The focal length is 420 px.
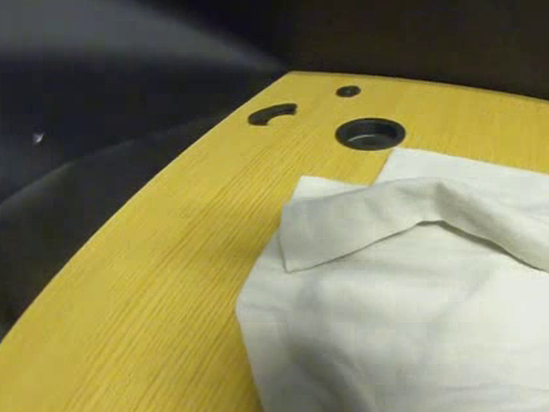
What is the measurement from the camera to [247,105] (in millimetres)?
387

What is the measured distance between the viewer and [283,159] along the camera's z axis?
0.290 m

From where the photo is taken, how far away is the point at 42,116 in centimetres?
43.7

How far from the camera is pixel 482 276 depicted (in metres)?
0.170

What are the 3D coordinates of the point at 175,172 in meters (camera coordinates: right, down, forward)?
(-0.074, -0.029, 0.304)

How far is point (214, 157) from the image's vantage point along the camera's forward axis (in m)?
0.311

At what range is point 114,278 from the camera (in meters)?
0.221

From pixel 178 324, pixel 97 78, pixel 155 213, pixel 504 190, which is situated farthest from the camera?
pixel 97 78

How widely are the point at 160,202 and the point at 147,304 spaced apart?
3.78 inches

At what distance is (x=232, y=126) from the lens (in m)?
0.350

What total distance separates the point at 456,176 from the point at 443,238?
0.065m

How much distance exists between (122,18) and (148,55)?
2.31 inches

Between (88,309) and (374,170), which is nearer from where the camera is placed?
(88,309)

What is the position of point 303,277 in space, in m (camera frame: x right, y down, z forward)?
(0.013, 0.039, 0.197)

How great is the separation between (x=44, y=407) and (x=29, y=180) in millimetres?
400

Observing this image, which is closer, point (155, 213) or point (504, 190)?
point (504, 190)

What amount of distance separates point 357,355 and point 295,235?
79mm

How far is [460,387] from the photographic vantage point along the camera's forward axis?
0.132 m

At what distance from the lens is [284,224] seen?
0.216 metres

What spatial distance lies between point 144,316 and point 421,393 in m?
0.135

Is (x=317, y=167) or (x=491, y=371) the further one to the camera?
(x=317, y=167)

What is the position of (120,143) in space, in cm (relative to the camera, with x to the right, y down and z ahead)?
(-19.3, -9.0, 48.6)

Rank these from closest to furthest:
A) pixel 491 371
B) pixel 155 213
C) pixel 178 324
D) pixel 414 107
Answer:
pixel 491 371 → pixel 178 324 → pixel 155 213 → pixel 414 107
